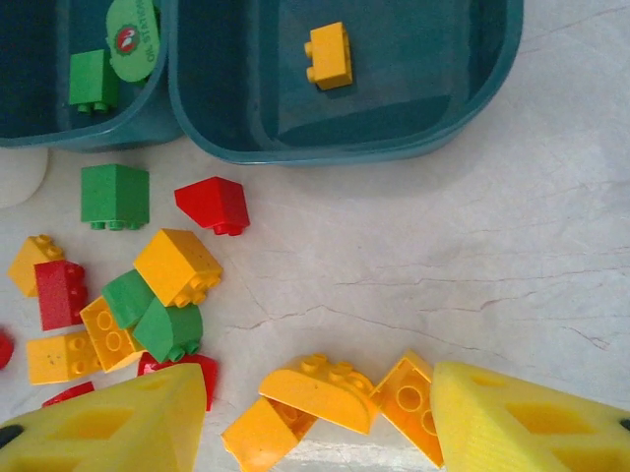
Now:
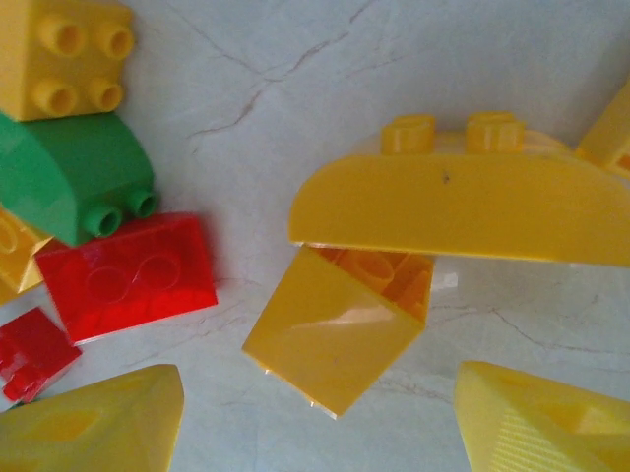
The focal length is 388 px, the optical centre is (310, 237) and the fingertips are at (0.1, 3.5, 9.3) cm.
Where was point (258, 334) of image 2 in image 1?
[231, 430]
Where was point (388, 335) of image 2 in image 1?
[285, 445]
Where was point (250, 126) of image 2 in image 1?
[256, 332]
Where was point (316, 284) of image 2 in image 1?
[262, 414]
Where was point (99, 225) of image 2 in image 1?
[176, 357]
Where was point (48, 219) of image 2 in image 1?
[151, 345]
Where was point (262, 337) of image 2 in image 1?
[232, 432]
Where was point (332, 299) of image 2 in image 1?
[267, 423]
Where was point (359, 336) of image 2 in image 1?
[273, 443]
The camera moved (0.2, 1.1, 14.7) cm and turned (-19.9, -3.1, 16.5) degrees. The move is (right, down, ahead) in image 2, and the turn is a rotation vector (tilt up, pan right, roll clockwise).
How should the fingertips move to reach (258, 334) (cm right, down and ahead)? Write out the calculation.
Match in image 1: (231, 430)
Lens distortion: small
Without the rotation = (231, 430) rotated by (19.9, 3.1, -16.5) degrees = (293, 292)
Disparity in y = 292 - 334 = -42 px
Pixels from centre = 292 - 237 = 55 px
Depth = (focal length · move down - pixels from centre · move ahead) / disparity = (388 · 1.1 - 55 · 14.7) / (-42) = (426.8 - 808.5) / (-42) = -381.7 / (-42) = 9.1 cm
Right of the camera = (x - centre x) · depth / focal length = (258 - 310) · 9.1 / 388 = -1.2 cm
Down from the camera = (y - centre y) · depth / focal length = (334 - 237) · 9.1 / 388 = 2.3 cm
Offset = (right, down, depth) - fingertips = (-1.2, 2.3, 9.1) - (0.1, 3.5, 9.3) = (-1.3, -1.2, -0.2) cm
Would the fingertips close on that exact spot? maybe
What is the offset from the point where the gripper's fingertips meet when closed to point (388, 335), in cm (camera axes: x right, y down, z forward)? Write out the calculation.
Match in image 1: (285, 445)
Lens distortion: small
Without the rotation = (285, 445) rotated by (19.9, 3.1, -16.5) degrees = (343, 291)
Disparity in x = 343 - 388 = -45 px
Pixels from centre = 343 - 310 = 33 px
Depth = (focal length · move right - pixels from centre · move ahead) / disparity = (388 · 0.2 - 33 · 14.7) / (-45) = (77.6 - 485.1) / (-45) = -407.5 / (-45) = 9.1 cm
Right of the camera = (x - centre x) · depth / focal length = (388 - 310) · 9.1 / 388 = 1.8 cm
Down from the camera = (y - centre y) · depth / focal length = (335 - 237) · 9.1 / 388 = 2.3 cm
Offset = (right, down, depth) - fingertips = (1.8, 2.3, 9.1) - (0.1, 3.5, 9.3) = (1.7, -1.2, -0.2) cm
Would the fingertips close on that exact spot? maybe
